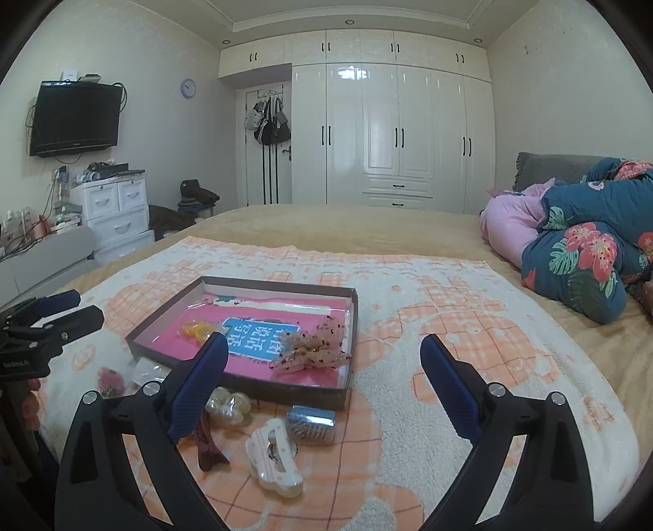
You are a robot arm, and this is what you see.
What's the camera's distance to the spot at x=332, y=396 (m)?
0.222 m

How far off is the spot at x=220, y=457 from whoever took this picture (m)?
0.152 m

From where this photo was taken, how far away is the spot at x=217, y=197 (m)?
2.345 m

